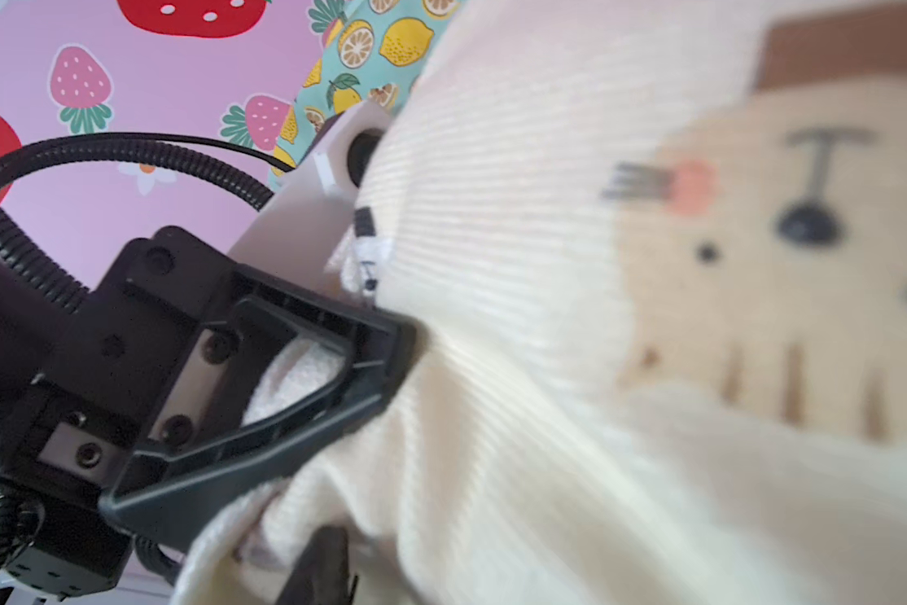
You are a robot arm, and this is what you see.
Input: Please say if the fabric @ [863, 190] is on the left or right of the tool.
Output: Right.
